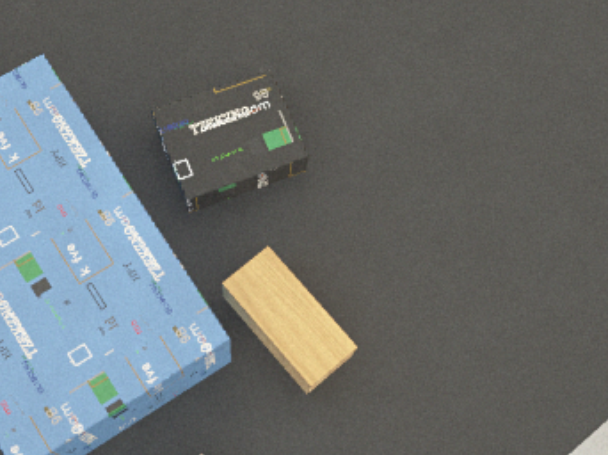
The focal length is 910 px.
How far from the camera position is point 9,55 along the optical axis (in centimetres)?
67.2

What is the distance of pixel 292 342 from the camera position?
1.911ft

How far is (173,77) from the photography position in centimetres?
67.5

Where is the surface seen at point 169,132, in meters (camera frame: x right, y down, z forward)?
(-0.093, -0.066, 0.631)

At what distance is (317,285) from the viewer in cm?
63.2

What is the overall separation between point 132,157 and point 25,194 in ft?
0.370

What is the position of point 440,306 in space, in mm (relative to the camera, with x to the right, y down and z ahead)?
(95, 55, 634)

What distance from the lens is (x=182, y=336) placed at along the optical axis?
53.4 cm

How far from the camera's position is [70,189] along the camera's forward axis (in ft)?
1.833

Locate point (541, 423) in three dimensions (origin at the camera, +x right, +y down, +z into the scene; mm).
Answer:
(161, 133, 612)

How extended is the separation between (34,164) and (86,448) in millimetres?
182

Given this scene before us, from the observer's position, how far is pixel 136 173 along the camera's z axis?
649 millimetres

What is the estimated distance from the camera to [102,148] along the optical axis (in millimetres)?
569

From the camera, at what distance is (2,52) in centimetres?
67.2
